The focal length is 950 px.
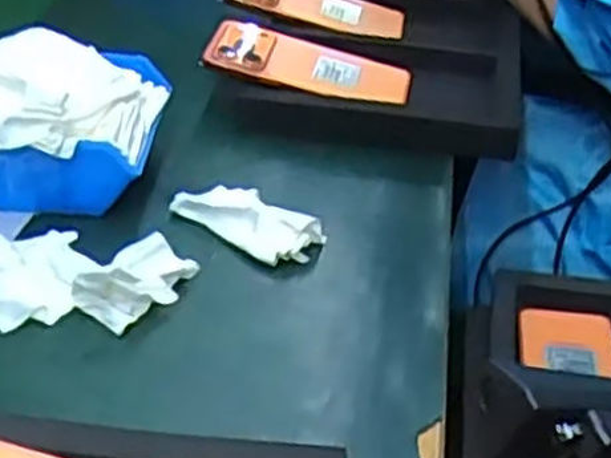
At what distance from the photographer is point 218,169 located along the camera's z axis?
2.353ft

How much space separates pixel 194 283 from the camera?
60.0cm

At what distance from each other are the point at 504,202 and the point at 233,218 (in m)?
0.401

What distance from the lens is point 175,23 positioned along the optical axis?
1.113 metres

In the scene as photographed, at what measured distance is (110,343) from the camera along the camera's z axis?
0.562m

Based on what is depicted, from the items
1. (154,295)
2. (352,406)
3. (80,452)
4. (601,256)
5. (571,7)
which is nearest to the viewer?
(80,452)

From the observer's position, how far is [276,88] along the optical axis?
2.441 ft

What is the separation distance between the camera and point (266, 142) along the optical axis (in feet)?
2.401

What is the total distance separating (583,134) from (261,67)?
0.367 meters

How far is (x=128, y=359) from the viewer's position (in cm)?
54.9

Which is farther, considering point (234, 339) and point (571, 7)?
point (571, 7)

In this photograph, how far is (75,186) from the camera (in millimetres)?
637

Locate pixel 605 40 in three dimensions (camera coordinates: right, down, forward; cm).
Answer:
(25.0, -15.7, 78.3)

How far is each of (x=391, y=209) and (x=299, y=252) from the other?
0.299 feet

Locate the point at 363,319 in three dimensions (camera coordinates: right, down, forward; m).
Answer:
(0.036, 0.056, 0.583)

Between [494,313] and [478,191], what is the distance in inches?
8.27

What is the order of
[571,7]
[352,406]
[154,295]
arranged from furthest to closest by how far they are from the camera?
[571,7]
[154,295]
[352,406]

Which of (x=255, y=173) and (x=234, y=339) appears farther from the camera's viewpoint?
(x=255, y=173)

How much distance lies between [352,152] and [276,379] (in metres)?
0.238

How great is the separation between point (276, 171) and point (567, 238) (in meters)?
0.377

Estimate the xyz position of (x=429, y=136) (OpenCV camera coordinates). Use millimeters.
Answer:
(95, -71, 725)

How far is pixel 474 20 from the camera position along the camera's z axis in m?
0.862

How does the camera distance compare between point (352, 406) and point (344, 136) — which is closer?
point (352, 406)
